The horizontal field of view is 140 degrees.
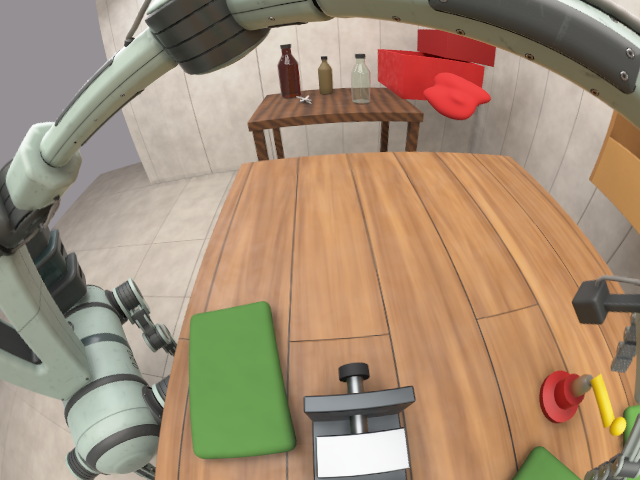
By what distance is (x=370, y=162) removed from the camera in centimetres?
64.0

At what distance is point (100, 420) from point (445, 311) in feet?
2.11

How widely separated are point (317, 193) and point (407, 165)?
0.26 metres

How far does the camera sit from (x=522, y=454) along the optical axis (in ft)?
0.54

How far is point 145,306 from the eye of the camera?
0.66m

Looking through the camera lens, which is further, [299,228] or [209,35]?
[299,228]

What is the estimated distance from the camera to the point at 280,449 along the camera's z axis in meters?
0.20

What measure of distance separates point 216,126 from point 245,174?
162.8cm

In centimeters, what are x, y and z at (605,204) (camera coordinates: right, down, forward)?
(143.7, -17.9, 73.7)

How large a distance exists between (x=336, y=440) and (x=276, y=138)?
4.928ft

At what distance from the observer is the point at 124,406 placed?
334 millimetres

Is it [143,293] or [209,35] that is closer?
[209,35]

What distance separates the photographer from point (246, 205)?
539mm

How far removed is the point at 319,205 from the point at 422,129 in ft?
6.30

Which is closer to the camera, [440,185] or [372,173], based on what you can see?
[440,185]

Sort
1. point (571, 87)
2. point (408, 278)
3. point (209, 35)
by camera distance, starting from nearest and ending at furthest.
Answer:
1. point (209, 35)
2. point (408, 278)
3. point (571, 87)

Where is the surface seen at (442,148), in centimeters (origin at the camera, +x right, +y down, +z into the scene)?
(111.5, -83.3, 210.3)

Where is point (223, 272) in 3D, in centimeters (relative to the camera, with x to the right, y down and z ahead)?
(-15.9, 5.3, 40.8)

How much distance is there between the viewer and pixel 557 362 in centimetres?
23.3

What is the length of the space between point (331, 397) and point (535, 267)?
16.74 inches

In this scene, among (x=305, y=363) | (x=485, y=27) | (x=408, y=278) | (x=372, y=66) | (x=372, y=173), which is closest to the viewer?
(x=485, y=27)

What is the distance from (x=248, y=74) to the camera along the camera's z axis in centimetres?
163.8

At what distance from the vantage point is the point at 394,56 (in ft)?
3.40
